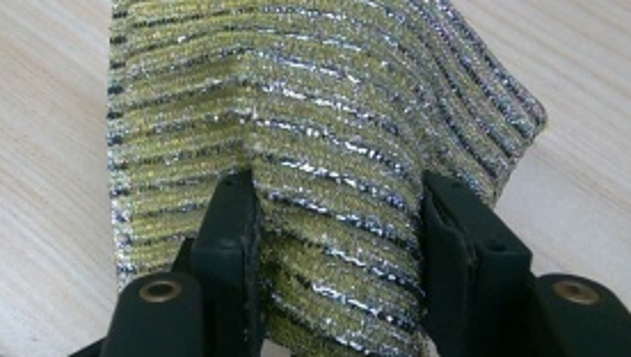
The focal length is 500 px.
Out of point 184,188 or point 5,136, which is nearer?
point 184,188

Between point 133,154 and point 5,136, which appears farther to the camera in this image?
point 5,136

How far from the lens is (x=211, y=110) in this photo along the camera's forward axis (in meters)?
0.098

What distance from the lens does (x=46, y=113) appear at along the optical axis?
17.5 cm

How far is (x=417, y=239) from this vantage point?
0.091 meters

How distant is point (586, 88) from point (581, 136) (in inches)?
0.78

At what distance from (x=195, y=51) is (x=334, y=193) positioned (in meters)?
0.043

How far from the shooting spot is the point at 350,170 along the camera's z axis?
0.090 meters

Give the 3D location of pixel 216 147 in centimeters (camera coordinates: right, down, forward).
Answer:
(-2.0, -0.6, 9.7)

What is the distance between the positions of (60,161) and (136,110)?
0.085 metres

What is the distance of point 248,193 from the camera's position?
0.088m

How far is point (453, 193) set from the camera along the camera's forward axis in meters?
0.092

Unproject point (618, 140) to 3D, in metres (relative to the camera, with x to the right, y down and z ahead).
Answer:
(0.110, -0.014, 0.186)

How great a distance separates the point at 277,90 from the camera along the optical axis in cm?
9.4

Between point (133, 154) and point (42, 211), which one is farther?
point (42, 211)

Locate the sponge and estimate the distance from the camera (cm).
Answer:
(314, 122), 9.2 cm

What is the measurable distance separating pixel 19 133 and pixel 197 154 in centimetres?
11.2

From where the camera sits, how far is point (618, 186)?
18.1 centimetres
